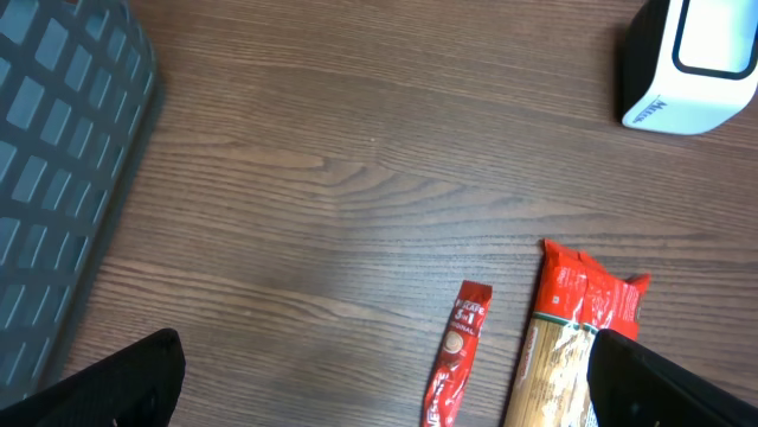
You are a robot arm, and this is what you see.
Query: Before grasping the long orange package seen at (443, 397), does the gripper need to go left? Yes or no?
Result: No.
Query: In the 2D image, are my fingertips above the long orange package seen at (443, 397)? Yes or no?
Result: Yes.
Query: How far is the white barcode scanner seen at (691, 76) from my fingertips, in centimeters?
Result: The white barcode scanner seen at (691, 76) is 37.7 cm away.
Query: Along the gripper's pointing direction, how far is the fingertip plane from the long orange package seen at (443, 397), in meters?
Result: Something like 0.139 m.
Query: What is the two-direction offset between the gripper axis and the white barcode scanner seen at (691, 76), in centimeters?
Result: To line the gripper up with the white barcode scanner seen at (691, 76) in its own frame, it should move 26.1 cm right and 3.6 cm up.
